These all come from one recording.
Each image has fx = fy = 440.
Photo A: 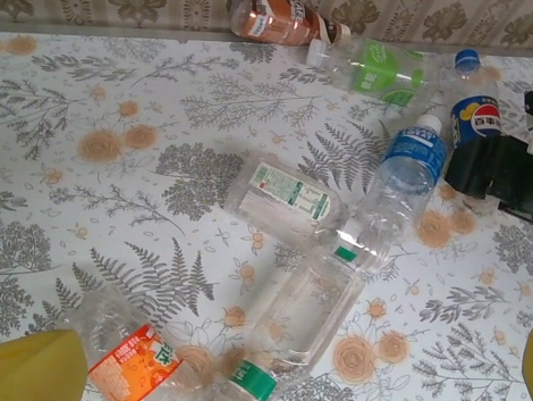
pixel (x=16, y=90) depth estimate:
48 cm.
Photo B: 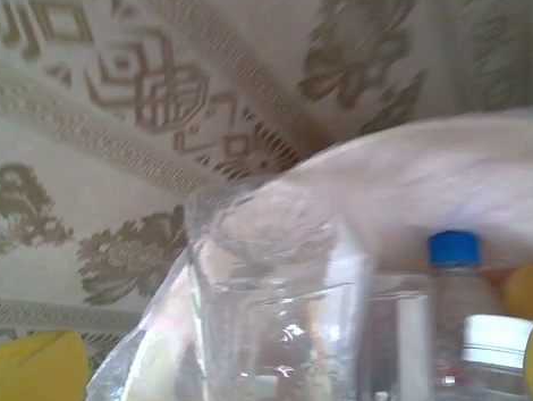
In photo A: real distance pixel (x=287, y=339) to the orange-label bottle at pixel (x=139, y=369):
14 cm.
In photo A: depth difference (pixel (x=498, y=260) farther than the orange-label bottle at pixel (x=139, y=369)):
15 cm.
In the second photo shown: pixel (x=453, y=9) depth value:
21 cm.
